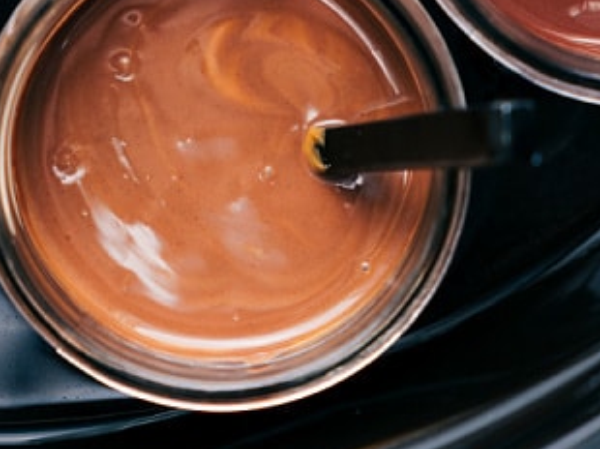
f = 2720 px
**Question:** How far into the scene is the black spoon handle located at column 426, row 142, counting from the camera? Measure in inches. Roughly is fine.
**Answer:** About 16in.

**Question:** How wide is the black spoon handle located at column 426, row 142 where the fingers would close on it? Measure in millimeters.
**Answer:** About 8mm.

